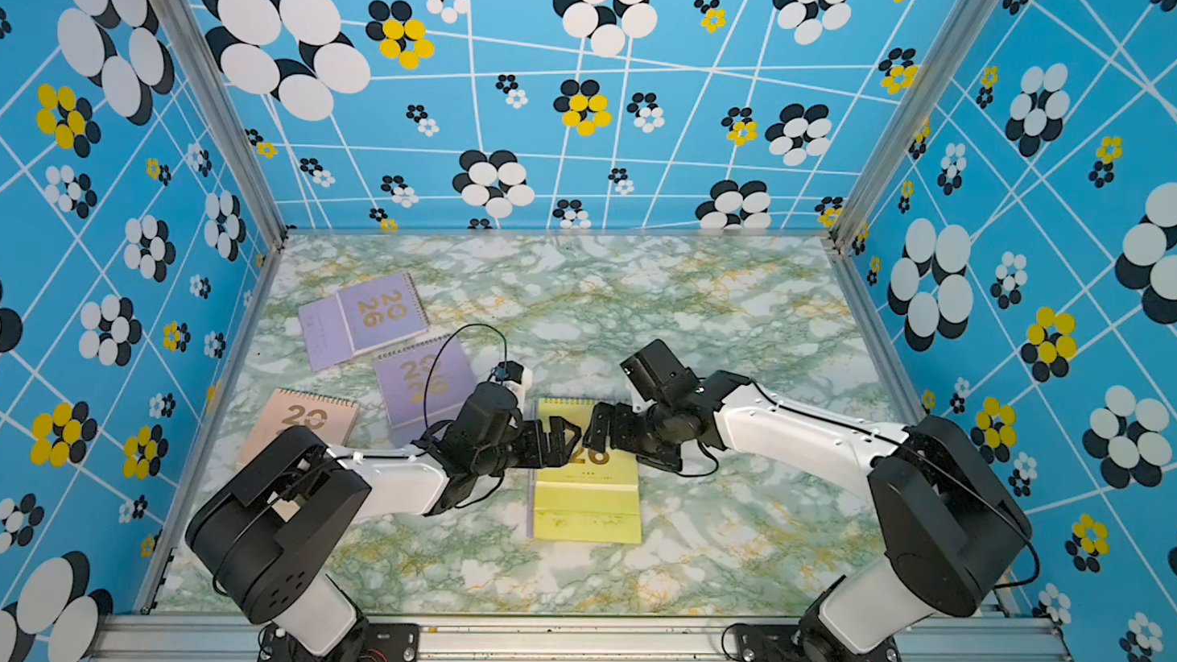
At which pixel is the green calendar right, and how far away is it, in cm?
(595, 496), 87.1 cm
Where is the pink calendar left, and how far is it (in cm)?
(331, 418), 95.8 cm
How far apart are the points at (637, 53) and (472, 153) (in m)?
0.35
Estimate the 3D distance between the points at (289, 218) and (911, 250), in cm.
120.4
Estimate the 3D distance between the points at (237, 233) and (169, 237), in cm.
22.6
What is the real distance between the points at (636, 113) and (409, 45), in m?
0.41
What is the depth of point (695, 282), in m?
1.15
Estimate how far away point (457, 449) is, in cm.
71.2
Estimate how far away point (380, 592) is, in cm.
80.4
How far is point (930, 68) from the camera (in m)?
0.96
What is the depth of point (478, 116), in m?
1.07
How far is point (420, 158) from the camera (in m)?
1.13
